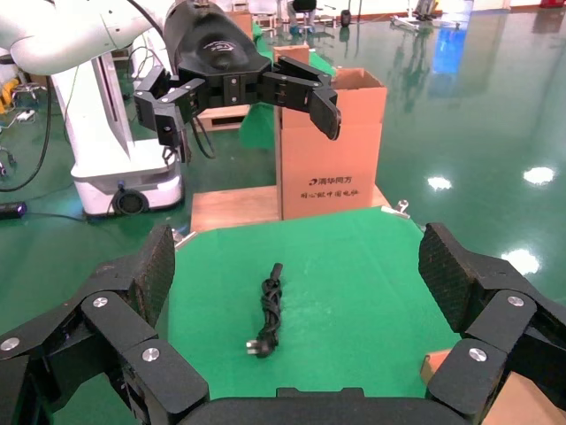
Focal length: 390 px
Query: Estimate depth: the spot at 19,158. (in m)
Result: 3.140m
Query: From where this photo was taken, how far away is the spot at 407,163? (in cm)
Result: 267.2cm
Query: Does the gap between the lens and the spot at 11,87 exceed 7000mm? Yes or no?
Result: No
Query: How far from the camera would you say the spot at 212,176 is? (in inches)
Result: 107.1in
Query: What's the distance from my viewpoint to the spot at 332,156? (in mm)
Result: 1647mm
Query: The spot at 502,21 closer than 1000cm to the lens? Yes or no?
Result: Yes
